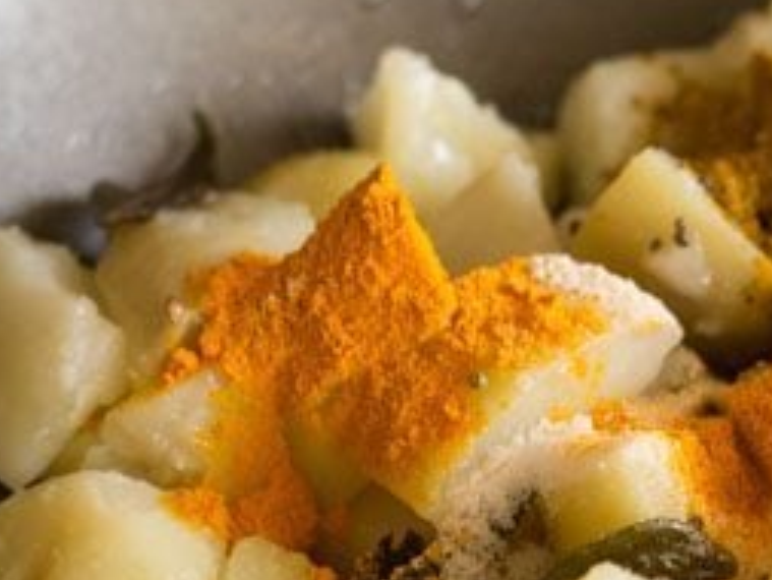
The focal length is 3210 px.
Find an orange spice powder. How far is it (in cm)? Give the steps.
Pixel: (358, 352)
Endpoints: (209, 438), (532, 270)
Size in the image = sqrt((532 - 209)**2 + (438 - 270)**2) = 364 px
Physical size ~ 4.0 cm
Distance = focal length * physical size / size in the image = 3210 * 4.0 / 364 = 35.3 cm
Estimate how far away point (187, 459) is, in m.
0.352
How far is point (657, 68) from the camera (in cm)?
40.7
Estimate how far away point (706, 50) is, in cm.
41.6
